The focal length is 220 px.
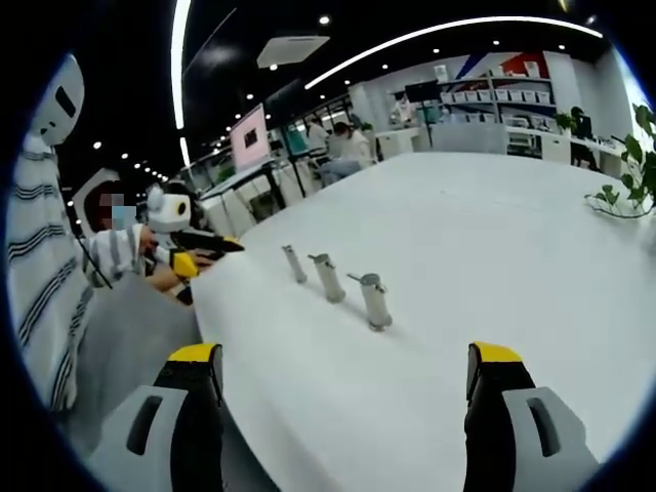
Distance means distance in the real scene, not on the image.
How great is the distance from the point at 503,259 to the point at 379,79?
19.993 feet

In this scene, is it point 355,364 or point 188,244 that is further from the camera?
point 188,244

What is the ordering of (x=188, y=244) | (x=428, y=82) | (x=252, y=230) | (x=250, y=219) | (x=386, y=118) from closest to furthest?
1. (x=188, y=244)
2. (x=252, y=230)
3. (x=250, y=219)
4. (x=428, y=82)
5. (x=386, y=118)

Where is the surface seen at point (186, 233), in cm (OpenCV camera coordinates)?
(-27.7, -3.3, 32.6)

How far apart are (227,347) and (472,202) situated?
0.53 meters

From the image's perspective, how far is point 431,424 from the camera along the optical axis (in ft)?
0.39

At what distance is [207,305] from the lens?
35.4cm

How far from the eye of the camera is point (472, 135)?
0.81 metres

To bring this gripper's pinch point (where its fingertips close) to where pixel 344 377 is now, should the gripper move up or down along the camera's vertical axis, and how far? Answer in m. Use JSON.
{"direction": "down", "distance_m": 0.059}

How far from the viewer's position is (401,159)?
3.193 ft

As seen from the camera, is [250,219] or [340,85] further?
[340,85]

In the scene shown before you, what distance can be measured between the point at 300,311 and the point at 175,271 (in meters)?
0.19

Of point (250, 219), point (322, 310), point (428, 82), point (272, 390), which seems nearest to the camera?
point (272, 390)

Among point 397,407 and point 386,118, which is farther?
point 386,118

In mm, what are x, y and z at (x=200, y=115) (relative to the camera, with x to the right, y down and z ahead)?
(-2838, -2798, 3162)

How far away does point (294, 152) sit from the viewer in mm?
1866

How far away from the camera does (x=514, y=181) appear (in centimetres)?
43.7

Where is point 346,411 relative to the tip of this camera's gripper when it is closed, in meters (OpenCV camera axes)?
(0.004, 0.077, 0.026)

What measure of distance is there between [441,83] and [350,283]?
18.212 ft

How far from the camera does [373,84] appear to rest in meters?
4.47

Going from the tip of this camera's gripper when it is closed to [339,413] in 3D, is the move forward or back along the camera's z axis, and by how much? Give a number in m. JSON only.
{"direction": "forward", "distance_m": 0.026}

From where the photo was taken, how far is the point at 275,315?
28.8cm

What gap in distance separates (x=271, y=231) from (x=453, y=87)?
531.9 cm

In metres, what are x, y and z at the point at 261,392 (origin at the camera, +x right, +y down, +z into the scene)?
(-0.080, 0.149, 0.185)

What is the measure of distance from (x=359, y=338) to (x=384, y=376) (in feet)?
0.18

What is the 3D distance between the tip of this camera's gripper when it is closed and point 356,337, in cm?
10.3

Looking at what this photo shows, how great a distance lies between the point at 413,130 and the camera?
322.4 cm
